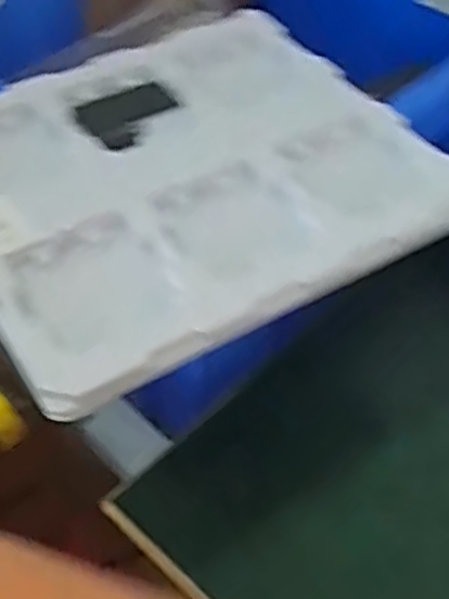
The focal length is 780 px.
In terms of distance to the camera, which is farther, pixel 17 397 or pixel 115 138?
pixel 17 397

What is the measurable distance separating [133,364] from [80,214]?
4.78 inches

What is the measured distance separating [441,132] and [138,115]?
315mm

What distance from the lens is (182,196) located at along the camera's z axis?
0.514 m

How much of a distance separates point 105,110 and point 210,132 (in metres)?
0.083

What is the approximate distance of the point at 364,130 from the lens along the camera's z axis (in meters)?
0.564

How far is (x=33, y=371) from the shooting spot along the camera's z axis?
0.418 meters

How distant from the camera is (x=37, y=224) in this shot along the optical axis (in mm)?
486

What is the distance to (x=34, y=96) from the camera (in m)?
0.573

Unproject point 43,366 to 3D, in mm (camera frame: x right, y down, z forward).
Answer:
(-98, 36, 421)

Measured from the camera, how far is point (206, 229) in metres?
0.502

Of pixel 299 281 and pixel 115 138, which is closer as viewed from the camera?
pixel 299 281

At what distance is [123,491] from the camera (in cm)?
55.8

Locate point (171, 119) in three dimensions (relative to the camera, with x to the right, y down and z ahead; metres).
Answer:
(-0.039, -0.133, 0.577)

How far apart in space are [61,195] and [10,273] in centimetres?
6.9

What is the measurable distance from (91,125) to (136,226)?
11.3 centimetres

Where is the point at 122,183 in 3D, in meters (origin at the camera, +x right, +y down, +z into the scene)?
(-0.068, -0.077, 0.515)

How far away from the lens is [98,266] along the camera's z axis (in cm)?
47.5

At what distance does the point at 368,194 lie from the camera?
517mm

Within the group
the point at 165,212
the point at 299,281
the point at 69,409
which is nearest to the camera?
the point at 69,409

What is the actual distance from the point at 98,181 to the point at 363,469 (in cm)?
28.2

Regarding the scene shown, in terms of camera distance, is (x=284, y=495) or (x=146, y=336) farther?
(x=284, y=495)

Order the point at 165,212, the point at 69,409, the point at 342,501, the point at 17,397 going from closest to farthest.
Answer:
the point at 69,409 → the point at 165,212 → the point at 342,501 → the point at 17,397
